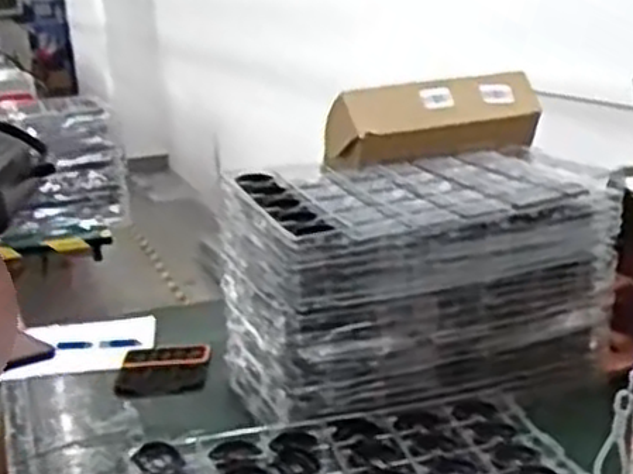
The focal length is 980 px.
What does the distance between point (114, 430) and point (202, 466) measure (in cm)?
24.9

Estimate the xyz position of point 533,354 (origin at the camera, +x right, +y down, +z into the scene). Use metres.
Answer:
(0.275, 0.149, 1.222)

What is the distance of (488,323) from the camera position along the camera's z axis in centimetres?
118.0

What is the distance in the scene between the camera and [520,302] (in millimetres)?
1188

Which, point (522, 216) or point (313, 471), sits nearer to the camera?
point (313, 471)

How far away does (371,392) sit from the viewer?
1150mm

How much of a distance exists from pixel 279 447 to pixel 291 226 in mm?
253

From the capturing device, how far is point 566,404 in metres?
1.251

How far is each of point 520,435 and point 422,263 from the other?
226 millimetres

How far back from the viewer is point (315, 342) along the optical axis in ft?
3.643

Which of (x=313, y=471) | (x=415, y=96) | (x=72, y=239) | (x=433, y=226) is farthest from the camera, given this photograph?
(x=72, y=239)

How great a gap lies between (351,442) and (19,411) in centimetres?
50.2

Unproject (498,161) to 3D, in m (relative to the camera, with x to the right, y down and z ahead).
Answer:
(0.264, -0.109, 1.424)

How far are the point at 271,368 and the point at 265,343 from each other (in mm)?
35

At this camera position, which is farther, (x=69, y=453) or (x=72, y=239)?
(x=72, y=239)

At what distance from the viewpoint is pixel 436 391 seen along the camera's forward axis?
1.180 metres

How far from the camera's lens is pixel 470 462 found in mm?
1009

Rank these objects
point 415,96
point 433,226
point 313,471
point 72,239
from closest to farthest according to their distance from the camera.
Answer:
point 313,471 < point 433,226 < point 415,96 < point 72,239

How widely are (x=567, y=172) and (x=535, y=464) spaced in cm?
42.6

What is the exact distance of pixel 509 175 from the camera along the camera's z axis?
1.334 metres

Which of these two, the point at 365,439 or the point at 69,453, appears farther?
the point at 69,453

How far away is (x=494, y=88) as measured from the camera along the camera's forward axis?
1.480 metres

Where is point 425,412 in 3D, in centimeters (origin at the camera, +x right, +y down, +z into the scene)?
(12.7, 20.5, 113.0)
